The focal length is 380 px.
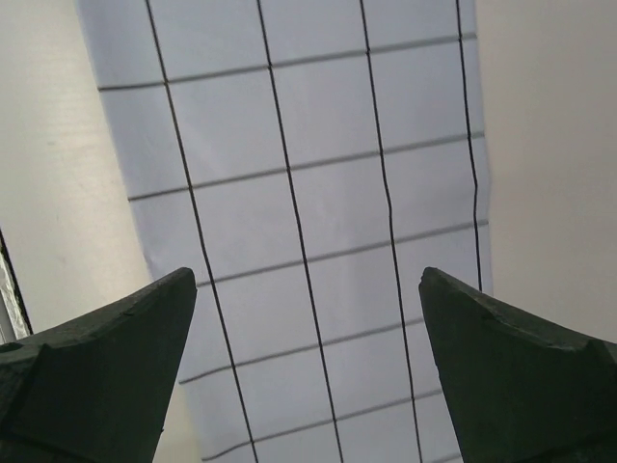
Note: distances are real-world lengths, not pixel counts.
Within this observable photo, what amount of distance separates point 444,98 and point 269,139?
6.33 inches

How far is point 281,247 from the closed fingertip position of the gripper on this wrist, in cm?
18.6

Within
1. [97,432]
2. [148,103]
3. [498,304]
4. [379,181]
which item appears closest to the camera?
[97,432]

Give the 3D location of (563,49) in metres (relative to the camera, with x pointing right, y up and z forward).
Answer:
(0.233, 0.168, 0.344)

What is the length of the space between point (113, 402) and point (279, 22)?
0.300 meters

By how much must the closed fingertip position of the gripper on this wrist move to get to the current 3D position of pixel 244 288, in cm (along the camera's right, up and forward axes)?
(-5.8, -3.4, 18.6)

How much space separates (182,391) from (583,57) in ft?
1.590

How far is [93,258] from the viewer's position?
310 millimetres

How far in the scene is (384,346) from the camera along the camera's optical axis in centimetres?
36.8

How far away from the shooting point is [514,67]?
34.0cm

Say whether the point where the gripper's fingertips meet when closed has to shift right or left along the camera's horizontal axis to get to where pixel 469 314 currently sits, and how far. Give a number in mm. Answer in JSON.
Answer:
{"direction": "right", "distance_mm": 46}

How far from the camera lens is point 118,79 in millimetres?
290

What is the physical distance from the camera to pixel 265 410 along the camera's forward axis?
36.0 cm

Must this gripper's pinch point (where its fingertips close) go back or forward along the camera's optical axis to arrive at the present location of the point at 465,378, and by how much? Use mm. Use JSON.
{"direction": "back", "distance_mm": 42}

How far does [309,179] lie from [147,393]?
245 millimetres

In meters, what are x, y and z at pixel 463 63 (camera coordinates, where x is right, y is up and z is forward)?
(0.135, 0.149, 0.332)

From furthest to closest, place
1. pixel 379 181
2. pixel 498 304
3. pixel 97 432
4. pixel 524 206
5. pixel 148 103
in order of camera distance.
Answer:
pixel 524 206, pixel 379 181, pixel 148 103, pixel 498 304, pixel 97 432

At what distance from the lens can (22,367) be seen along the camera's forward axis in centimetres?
6.0

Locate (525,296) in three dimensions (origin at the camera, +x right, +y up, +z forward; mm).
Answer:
(221, -67, 385)

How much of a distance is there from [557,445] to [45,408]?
0.094m

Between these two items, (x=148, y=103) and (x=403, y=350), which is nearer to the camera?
(x=148, y=103)

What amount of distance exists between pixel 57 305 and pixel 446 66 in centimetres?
39.2

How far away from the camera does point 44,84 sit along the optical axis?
28.3 cm

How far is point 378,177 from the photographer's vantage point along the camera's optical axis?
13.27 inches

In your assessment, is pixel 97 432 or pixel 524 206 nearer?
pixel 97 432

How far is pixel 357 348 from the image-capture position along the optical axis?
36.4 cm
